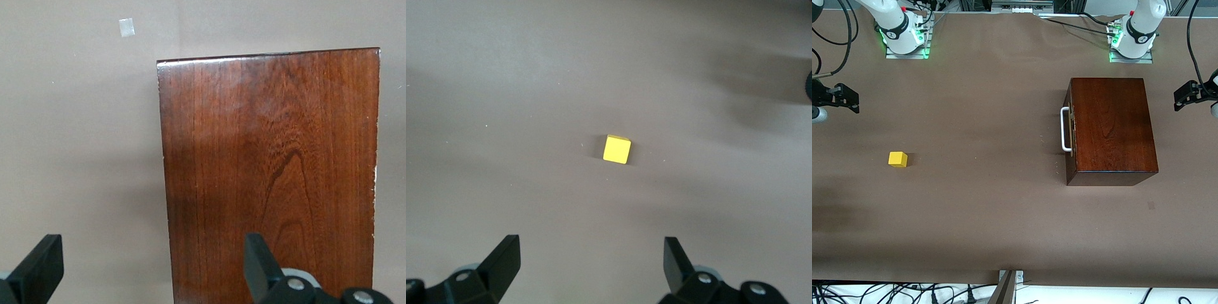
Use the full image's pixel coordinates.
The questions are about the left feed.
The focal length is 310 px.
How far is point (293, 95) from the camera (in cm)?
35.7
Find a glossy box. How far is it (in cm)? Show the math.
Pixel: (270, 172)
Edges: (166, 196), (375, 181)
Apparent span = √((375 - 166)² + (196 - 181)²) = 210 px
Real span ≈ 25.6 cm
Distance = focal length × real span / apparent span = 310 × 25.6 / 210 = 37.8 cm
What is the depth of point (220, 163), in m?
0.369
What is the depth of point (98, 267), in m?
0.613
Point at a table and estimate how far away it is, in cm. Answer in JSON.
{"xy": [19, 108], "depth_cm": 56.8}
